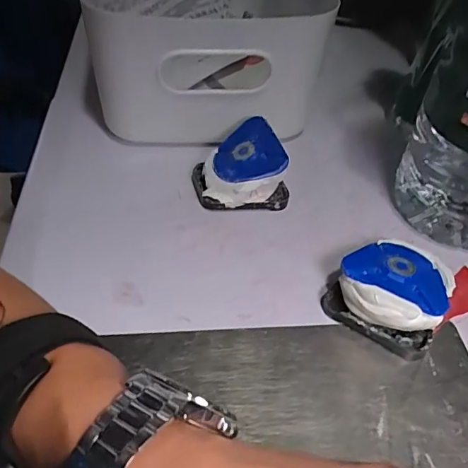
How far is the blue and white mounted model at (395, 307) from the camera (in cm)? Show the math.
Opposite edges: (340, 261), (444, 318)
True span ≈ 7.5 cm
Span in the image = √((444 − 340)² + (318 − 261)²) = 119 px
Focal length ≈ 480 px
Depth = focal length × true span / span in the image = 480 × 7.5 / 119 = 30.3 cm
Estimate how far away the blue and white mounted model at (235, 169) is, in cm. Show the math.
Opposite edges: (194, 167), (287, 166)
True span ≈ 7.3 cm
Span in the image = √((287 − 194)² + (167 − 166)²) = 93 px
Depth = focal length × true span / span in the image = 480 × 7.3 / 93 = 37.7 cm
